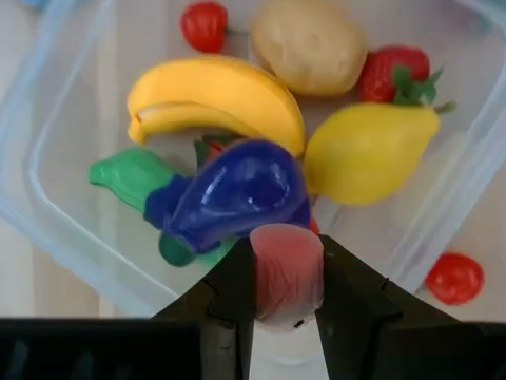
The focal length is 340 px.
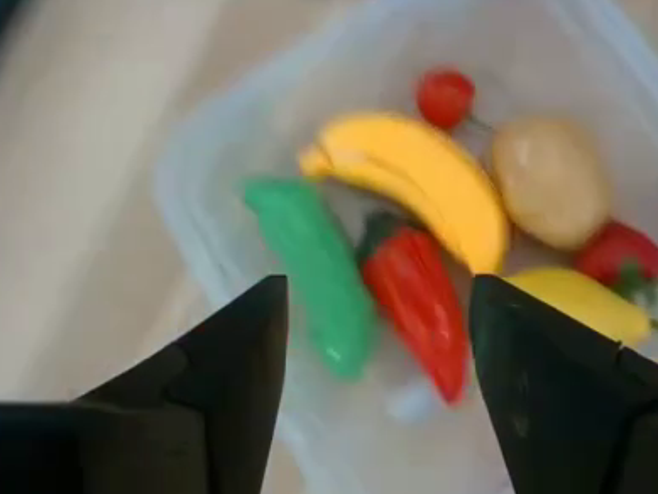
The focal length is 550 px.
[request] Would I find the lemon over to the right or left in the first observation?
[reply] right
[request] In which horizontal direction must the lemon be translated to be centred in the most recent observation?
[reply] left
